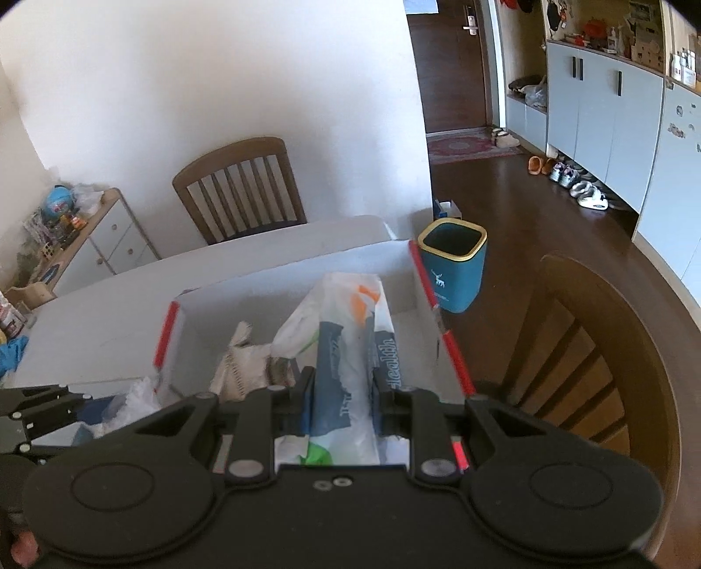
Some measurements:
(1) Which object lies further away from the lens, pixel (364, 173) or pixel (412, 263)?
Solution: pixel (364, 173)
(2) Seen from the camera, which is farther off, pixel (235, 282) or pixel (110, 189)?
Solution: pixel (110, 189)
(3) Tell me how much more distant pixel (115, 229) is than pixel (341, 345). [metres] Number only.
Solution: 0.955
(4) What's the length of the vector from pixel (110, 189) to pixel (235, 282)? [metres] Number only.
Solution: 1.269
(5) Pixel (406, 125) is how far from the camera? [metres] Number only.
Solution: 1.105
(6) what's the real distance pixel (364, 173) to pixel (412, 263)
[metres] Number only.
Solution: 1.033
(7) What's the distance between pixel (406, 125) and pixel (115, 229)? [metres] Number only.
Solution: 1.238
